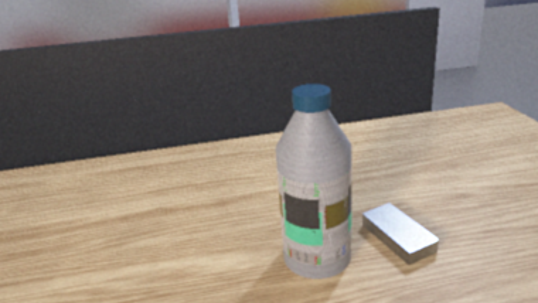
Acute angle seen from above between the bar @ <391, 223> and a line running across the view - 65°
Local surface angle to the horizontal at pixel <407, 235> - 0°
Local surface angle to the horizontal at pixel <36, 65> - 90°
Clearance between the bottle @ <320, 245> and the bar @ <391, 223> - 0.030 m
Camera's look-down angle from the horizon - 27°
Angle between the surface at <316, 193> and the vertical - 0°
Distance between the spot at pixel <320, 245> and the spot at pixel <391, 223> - 0.092 m
